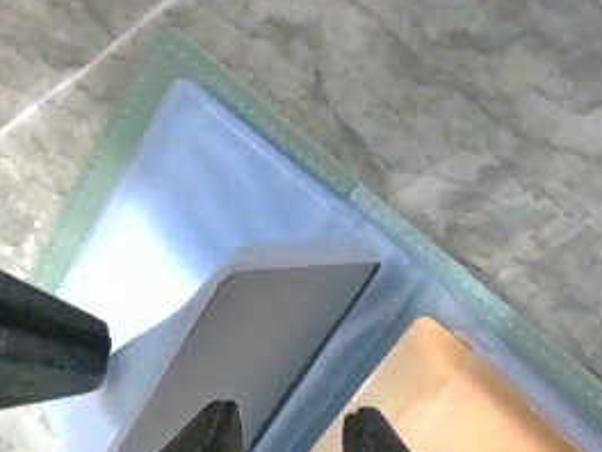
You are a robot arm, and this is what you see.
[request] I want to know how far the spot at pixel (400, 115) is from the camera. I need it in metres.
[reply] Close to 0.190 metres.
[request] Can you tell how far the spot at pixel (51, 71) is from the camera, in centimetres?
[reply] The depth is 23.2 centimetres.
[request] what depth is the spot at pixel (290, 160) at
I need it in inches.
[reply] Depth: 7.7 inches.
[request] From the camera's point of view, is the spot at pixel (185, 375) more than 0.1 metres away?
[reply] yes
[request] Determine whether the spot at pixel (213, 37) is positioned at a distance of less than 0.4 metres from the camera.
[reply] yes
